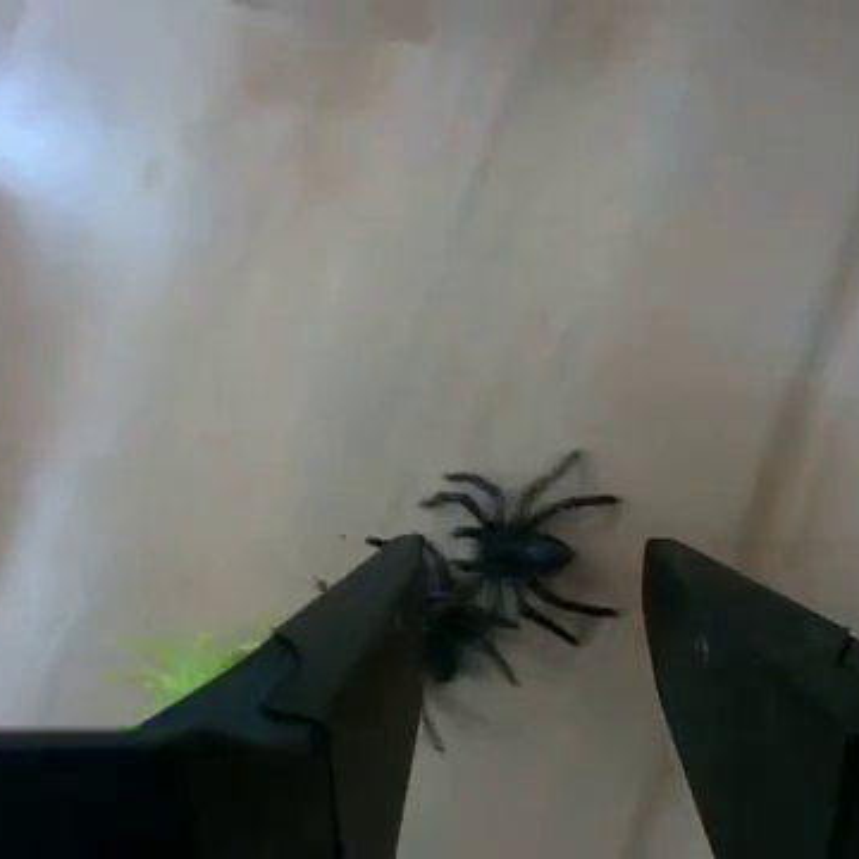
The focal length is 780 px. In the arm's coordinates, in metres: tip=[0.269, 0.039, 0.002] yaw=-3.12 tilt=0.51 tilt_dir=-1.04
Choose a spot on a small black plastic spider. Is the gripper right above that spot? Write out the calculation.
Small black plastic spider: at (518, 547)
Spot straight below the gripper: (552, 565)
Offset right in the picture ~ -0.006 m
Offset up in the picture ~ 0.003 m
Picture right, in the arm's axes = (cos(yaw), sin(yaw)) = (cos(-3.12), sin(-3.12)) = (-1.000, -0.022)
Picture up, in the arm's axes = (-sin(yaw), cos(yaw)) = (0.022, -1.000)
Move = offset right * picture right + offset up * picture up = -0.006 * (-1.000, -0.022) + 0.003 * (0.022, -1.000) = (0.006, -0.003) m
New position = tip + move = (0.269, 0.039) + (0.006, -0.003) = (0.275, 0.036) m
Distance to move = sqrt(0.006**2 + (-0.003)**2) = 0.007 m
Lined up (within 0.02 m)? 0.007 < 0.02, so yes
